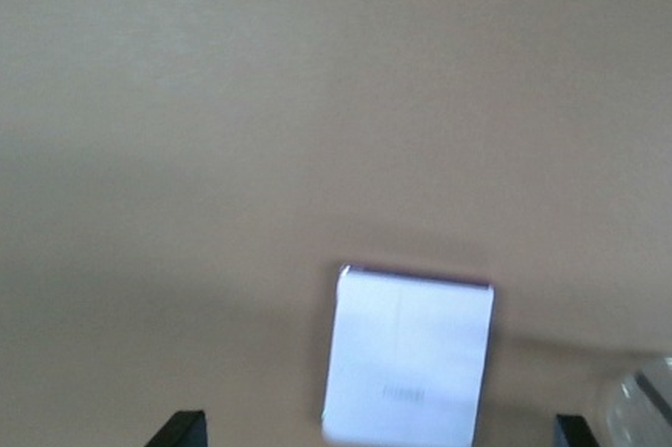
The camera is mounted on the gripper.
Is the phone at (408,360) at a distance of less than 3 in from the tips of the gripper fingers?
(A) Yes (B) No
(B)
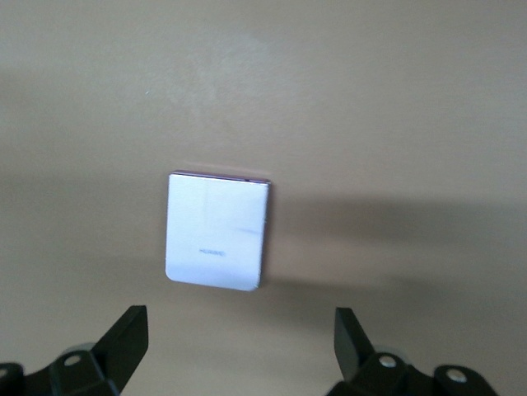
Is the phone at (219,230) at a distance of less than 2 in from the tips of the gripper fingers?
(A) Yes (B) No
(B)
